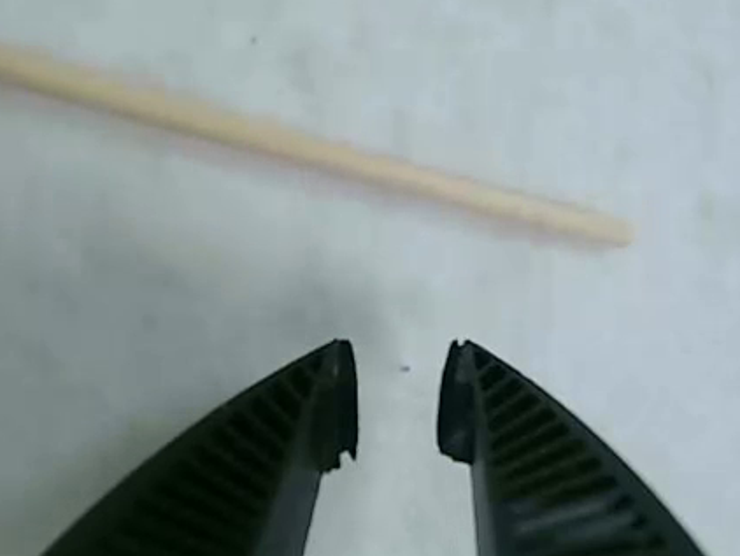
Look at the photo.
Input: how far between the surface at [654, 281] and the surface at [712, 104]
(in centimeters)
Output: 4.3 cm
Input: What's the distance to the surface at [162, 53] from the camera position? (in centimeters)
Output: 14.2 cm
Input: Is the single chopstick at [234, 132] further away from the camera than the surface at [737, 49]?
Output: No
